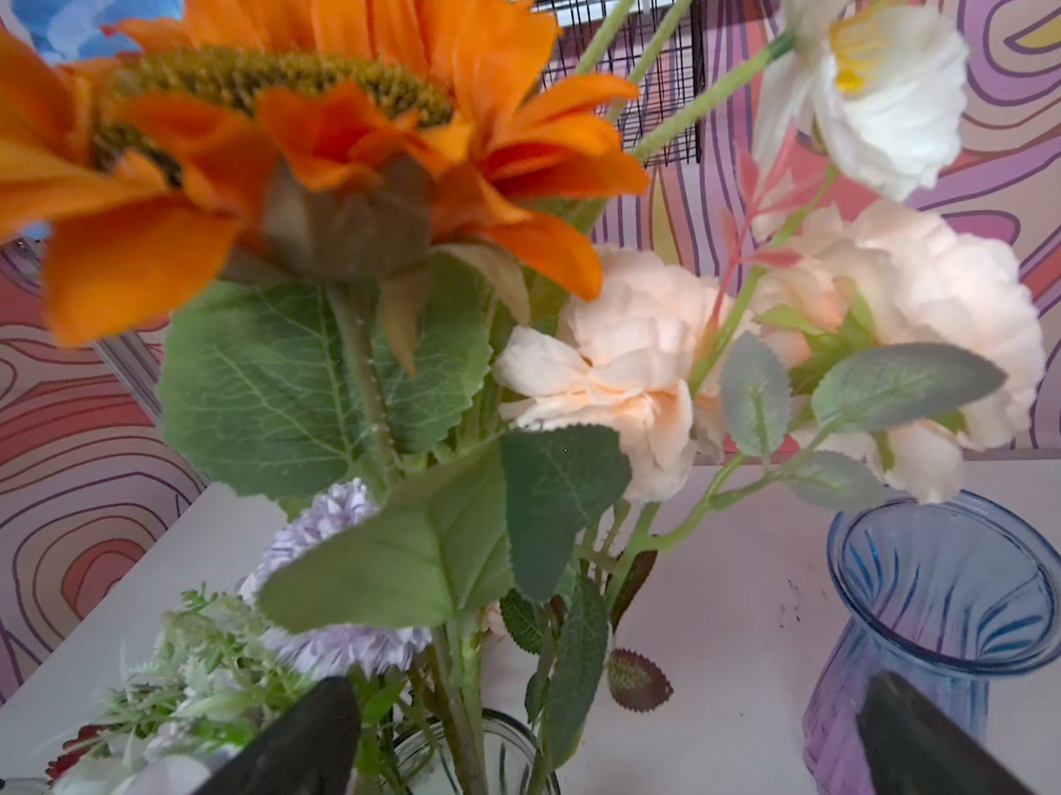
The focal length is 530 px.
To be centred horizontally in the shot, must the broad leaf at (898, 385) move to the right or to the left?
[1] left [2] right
[1]

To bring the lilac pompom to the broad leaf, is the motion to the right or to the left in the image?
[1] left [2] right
[2]

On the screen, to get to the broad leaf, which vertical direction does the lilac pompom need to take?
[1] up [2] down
[1]

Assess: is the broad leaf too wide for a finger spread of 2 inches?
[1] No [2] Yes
[1]

